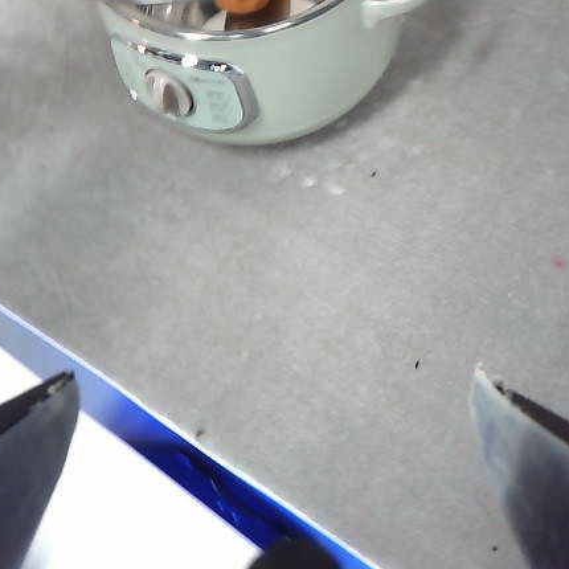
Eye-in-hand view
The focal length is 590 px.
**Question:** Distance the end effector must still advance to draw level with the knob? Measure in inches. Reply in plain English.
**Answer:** Approximately 13.4 inches.

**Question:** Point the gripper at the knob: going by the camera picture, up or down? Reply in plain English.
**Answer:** Up, in the image.

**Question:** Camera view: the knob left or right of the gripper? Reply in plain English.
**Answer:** Left!

